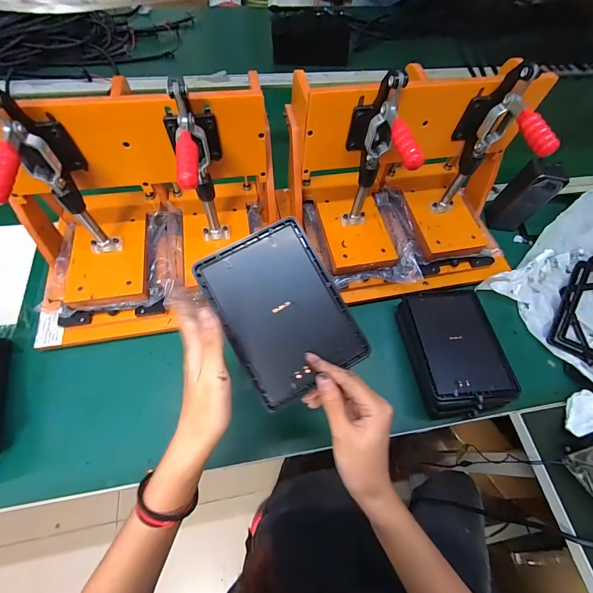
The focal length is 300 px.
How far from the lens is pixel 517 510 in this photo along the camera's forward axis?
88.9cm

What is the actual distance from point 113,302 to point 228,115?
0.977 feet

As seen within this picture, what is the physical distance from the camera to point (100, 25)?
2.559 feet

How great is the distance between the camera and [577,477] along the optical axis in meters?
0.37

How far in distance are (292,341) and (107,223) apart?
380 millimetres

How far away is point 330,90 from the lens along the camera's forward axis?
35.2 cm

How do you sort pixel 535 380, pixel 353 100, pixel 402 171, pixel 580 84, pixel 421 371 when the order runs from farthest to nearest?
pixel 580 84
pixel 402 171
pixel 535 380
pixel 421 371
pixel 353 100

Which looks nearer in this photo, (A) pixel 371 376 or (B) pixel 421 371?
(B) pixel 421 371

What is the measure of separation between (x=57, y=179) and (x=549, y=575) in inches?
56.74

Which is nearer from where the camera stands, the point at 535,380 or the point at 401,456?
the point at 535,380

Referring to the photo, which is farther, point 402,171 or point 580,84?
point 580,84

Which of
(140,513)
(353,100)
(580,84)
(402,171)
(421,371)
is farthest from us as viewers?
(580,84)

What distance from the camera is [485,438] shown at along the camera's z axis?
91.8 cm

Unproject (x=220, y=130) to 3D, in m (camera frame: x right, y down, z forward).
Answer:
(-0.091, -0.198, 0.363)

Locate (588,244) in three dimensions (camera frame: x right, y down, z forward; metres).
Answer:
(0.537, -0.096, 0.558)

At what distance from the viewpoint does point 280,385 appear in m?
0.29

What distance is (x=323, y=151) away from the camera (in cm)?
41.8

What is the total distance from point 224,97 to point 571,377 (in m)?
0.61

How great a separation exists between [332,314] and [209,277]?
12.8cm

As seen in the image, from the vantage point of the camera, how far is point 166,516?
25.2cm

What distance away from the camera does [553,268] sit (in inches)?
20.62

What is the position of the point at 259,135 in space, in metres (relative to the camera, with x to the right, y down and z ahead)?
(-0.046, -0.200, 0.377)

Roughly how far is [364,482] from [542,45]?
137.1cm
